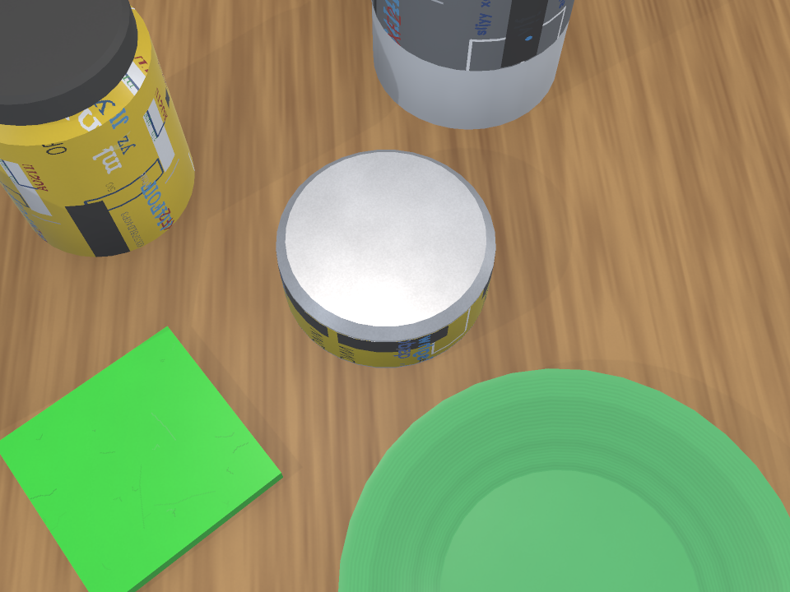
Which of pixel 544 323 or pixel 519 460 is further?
pixel 544 323

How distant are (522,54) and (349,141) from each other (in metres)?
0.086

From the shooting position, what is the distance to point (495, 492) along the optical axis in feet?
1.077

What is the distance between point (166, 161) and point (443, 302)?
0.122m

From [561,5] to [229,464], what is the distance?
22.2 cm

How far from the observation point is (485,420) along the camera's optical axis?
1.084ft

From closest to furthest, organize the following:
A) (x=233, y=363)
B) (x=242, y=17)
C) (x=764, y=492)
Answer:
(x=764, y=492)
(x=233, y=363)
(x=242, y=17)

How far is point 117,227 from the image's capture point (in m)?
0.352

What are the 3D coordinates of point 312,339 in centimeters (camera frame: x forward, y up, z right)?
(35.4, -1.8, -3.3)

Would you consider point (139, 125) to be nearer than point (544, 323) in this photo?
Yes

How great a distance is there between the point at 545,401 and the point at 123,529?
0.160m

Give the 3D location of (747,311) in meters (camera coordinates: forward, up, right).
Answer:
(0.366, -0.006, 0.145)

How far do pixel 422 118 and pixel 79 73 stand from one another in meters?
0.166

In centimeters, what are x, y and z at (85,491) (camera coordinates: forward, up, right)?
(32.5, -7.1, -11.3)

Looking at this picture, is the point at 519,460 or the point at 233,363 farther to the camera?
the point at 233,363

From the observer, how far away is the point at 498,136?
404mm

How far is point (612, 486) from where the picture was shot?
0.330 m

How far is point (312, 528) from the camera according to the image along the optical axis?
326 millimetres

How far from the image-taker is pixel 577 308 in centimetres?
36.6

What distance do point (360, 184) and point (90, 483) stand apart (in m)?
0.151

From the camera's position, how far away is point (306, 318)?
337mm

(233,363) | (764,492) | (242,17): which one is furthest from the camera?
(242,17)

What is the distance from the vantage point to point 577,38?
0.430 metres
